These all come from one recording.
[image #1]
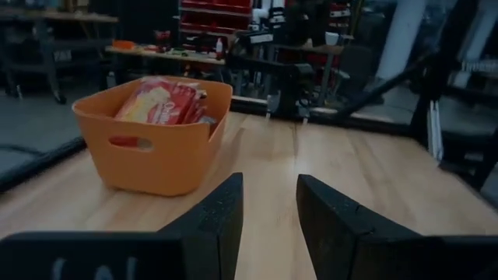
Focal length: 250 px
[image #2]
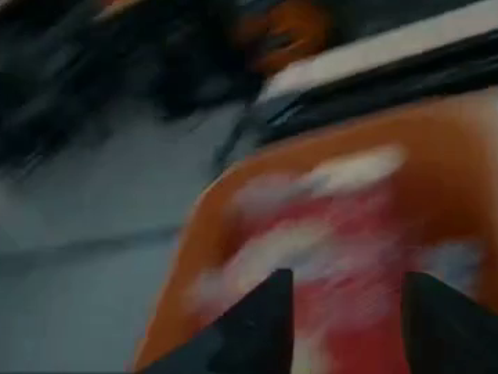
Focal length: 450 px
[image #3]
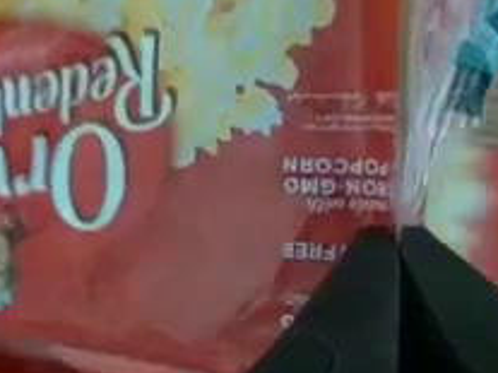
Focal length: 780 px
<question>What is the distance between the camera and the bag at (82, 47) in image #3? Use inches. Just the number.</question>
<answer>5.5</answer>
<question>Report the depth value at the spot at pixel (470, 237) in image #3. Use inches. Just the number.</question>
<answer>8.0</answer>
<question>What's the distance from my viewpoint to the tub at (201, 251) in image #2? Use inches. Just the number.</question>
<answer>10.2</answer>
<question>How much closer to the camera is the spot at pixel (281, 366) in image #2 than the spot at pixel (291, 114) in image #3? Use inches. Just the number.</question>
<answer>1.7</answer>
